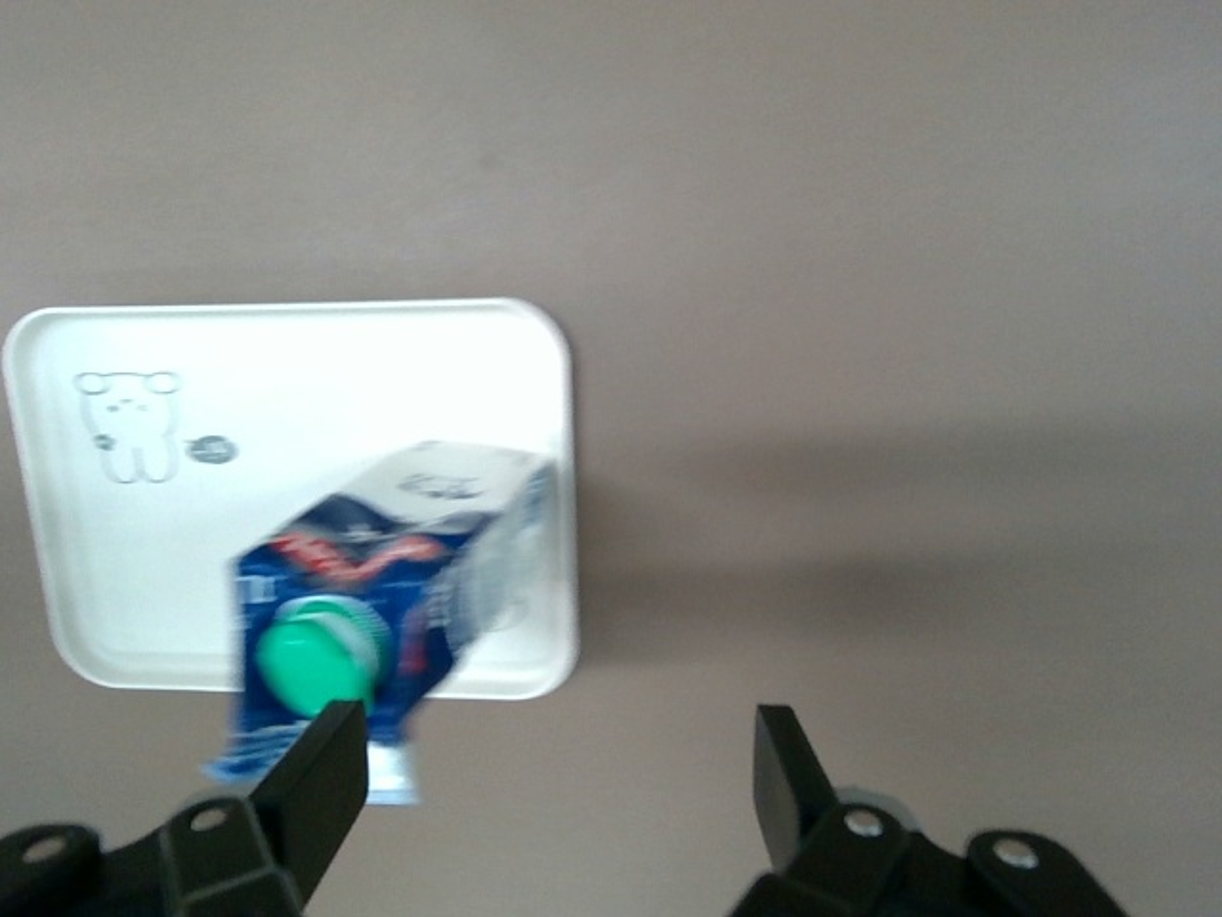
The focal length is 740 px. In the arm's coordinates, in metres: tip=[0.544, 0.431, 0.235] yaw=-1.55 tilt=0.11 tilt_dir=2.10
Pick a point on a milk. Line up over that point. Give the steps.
Milk: pixel (382, 593)
Spot straight below the gripper: (632, 497)
Error right in the picture ≈ -0.067 m
Error up in the picture ≈ 0.008 m, after correcting for the viewing angle (in raw pixels, the point is below the landing spot)
Picture right, in the arm's axes = (cos(yaw), sin(yaw)) = (cos(-1.55), sin(-1.55)) = (0.021, -1.000)
Picture up, in the arm's axes = (-sin(yaw), cos(yaw)) = (1.000, 0.021)
Move = error right × picture right + error up × picture up = -0.067 × (0.021, -1.000) + 0.008 × (1.000, 0.021) = (0.007, 0.067) m
New position = tip + move = (0.544, 0.431) + (0.007, 0.067) = (0.551, 0.498) m
Distance to move = √(0.007² + 0.067²) = 0.067 m
Lined up already (within 0.02 m)? 0.067 ≥ 0.02, so no
